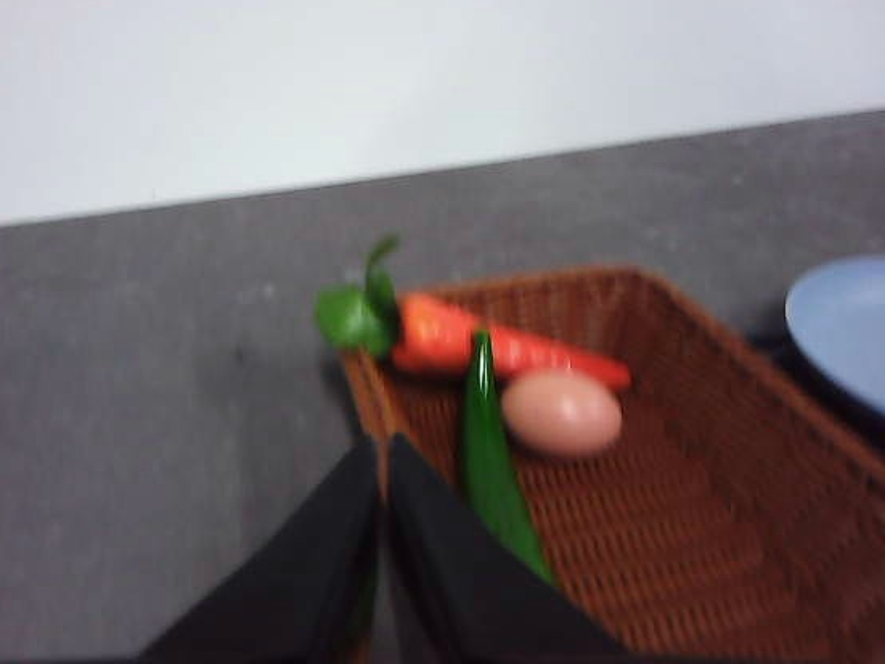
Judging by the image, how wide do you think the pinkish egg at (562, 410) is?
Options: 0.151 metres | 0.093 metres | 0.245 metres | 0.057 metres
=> 0.057 metres
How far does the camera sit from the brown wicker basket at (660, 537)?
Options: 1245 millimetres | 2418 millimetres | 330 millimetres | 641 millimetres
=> 330 millimetres
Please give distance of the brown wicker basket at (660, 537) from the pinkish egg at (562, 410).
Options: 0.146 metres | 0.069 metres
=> 0.069 metres
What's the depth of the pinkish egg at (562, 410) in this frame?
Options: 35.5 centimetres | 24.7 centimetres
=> 35.5 centimetres
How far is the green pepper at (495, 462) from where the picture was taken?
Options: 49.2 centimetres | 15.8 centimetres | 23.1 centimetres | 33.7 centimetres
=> 33.7 centimetres
